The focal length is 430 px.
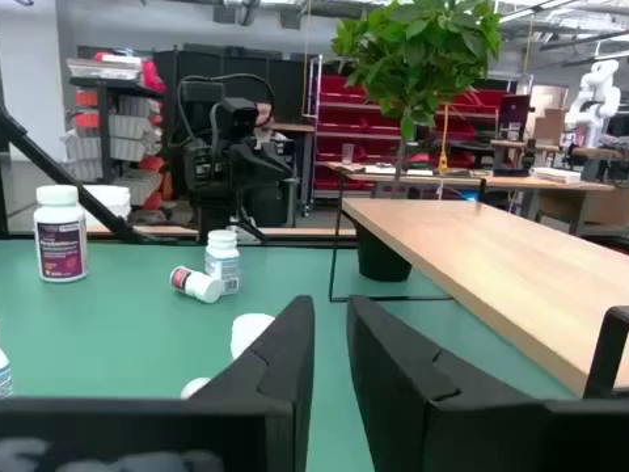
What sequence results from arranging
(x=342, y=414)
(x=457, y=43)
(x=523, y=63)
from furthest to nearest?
(x=523, y=63), (x=457, y=43), (x=342, y=414)

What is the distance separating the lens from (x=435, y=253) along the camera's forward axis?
1.161 ft

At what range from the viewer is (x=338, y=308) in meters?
0.570

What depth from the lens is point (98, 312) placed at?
495 millimetres

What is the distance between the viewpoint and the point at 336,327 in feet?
1.710

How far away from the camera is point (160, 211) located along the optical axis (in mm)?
3189

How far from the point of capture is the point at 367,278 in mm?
678

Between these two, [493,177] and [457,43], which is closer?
[457,43]

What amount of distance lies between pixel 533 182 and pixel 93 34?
422.9 centimetres

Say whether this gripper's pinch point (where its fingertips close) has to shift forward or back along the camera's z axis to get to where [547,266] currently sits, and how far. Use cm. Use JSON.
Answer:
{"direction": "forward", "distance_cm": 23.1}

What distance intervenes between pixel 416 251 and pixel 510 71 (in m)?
4.932

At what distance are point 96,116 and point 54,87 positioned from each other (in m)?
2.226

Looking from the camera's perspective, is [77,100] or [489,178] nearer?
[77,100]

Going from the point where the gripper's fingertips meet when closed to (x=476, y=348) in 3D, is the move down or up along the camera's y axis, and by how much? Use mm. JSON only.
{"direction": "down", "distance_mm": 111}

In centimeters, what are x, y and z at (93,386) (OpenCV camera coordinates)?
(-20.0, 13.6, 36.9)

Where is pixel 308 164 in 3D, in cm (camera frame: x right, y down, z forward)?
(-6.4, -68.5, 409.3)

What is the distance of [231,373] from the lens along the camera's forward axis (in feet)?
0.212

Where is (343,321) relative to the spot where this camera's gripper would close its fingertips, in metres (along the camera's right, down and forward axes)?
(0.033, 0.089, 0.429)

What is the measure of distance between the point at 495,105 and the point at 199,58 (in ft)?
9.131

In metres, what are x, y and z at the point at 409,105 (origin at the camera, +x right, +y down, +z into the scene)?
(0.132, -0.183, 0.607)

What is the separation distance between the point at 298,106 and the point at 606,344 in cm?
416.2

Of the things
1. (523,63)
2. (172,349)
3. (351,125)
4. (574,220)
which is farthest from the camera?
(523,63)

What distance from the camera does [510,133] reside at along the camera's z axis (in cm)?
367.9

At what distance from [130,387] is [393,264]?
16.53 inches

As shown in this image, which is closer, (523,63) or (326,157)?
(326,157)

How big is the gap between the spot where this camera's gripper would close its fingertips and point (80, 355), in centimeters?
40.0

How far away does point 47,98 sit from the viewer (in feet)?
13.284
